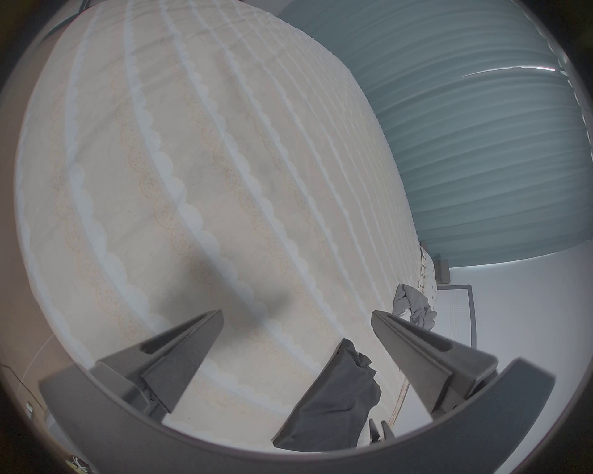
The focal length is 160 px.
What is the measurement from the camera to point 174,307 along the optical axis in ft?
0.345

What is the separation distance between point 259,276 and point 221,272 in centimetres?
4.0

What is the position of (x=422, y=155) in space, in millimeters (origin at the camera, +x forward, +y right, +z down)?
(1018, 1049, -677)

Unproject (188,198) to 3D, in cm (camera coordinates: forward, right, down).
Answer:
(12.5, -9.5, -3.4)

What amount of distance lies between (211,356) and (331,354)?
197 mm

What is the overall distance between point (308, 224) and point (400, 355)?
18.7 cm

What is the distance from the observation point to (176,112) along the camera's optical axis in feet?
0.379

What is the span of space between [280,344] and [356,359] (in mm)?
187

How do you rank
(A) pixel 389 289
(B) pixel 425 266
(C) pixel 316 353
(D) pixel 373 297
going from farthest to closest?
(B) pixel 425 266, (A) pixel 389 289, (D) pixel 373 297, (C) pixel 316 353

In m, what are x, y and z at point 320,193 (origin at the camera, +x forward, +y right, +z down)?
(0.257, 0.042, -0.071)

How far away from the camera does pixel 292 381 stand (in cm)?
16.8

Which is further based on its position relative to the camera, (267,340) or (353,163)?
(353,163)

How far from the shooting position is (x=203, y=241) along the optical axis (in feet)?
0.430

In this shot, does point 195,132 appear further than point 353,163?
No

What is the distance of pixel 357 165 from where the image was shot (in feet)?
1.284

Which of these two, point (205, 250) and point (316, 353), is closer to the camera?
point (205, 250)

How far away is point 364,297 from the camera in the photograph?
31.8 centimetres

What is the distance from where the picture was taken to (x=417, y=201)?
123.0 cm

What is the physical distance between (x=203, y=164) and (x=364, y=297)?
36.2 cm

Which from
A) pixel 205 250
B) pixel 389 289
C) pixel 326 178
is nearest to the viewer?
pixel 205 250

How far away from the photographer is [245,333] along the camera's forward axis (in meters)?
0.143

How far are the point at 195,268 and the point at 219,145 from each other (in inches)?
5.05

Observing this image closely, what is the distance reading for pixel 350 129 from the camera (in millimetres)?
418
